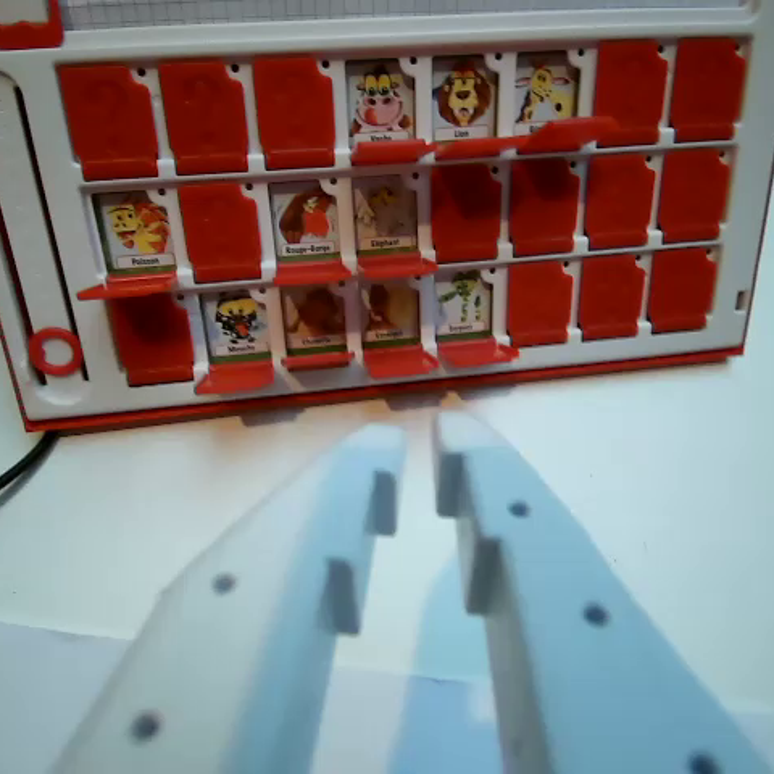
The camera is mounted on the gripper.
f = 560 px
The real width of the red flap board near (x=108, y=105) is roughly three centimetres.
